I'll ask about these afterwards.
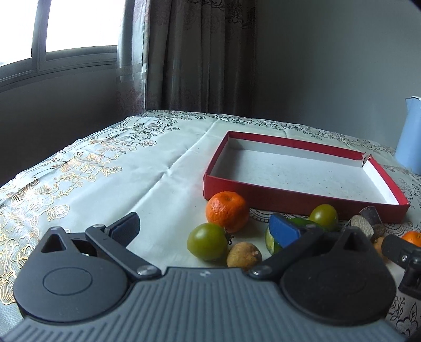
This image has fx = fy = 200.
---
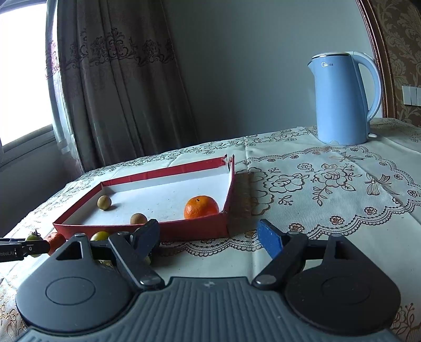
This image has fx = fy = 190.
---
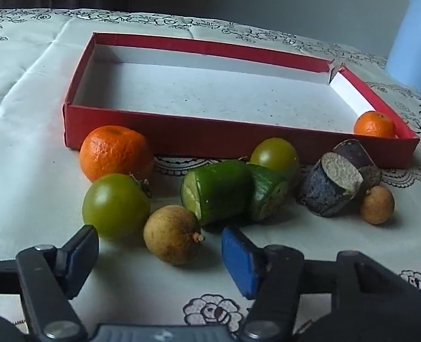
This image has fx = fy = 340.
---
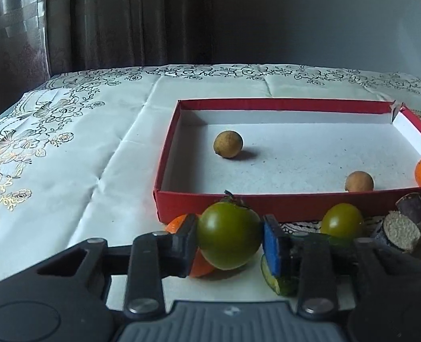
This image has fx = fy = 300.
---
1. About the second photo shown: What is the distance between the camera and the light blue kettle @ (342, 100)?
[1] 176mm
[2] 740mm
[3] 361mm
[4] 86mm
3
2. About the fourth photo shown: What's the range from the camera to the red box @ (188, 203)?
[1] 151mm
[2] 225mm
2
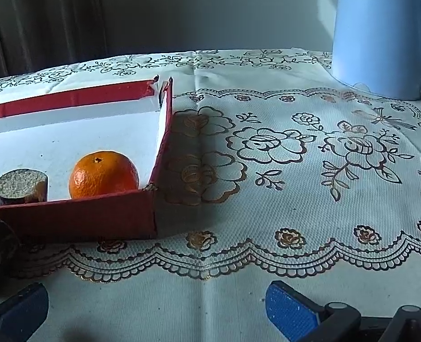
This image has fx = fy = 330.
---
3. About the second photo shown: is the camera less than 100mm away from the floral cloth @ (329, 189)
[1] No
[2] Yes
1
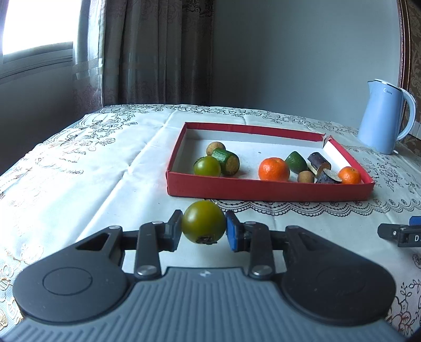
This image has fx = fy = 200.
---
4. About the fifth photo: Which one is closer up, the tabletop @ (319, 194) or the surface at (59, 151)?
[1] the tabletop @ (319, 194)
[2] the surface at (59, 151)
1
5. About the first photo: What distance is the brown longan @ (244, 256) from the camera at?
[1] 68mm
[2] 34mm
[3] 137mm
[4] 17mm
3
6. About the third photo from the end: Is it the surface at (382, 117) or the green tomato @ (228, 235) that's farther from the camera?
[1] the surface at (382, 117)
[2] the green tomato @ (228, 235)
1
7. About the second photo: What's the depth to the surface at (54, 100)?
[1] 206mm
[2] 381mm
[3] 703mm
3
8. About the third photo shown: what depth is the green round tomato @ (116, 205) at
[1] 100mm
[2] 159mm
2
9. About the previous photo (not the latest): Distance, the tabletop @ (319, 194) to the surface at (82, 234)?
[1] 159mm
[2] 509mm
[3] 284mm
1
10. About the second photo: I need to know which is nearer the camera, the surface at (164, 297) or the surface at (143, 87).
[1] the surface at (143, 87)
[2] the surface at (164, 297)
2
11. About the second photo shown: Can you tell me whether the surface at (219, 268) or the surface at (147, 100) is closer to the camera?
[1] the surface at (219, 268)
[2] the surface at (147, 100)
1
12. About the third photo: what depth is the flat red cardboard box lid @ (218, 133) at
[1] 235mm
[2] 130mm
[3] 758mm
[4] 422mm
1
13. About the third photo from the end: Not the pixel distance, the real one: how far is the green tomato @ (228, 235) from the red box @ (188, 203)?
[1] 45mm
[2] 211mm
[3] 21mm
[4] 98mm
4
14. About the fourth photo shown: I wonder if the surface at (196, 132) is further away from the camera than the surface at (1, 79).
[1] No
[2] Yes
1
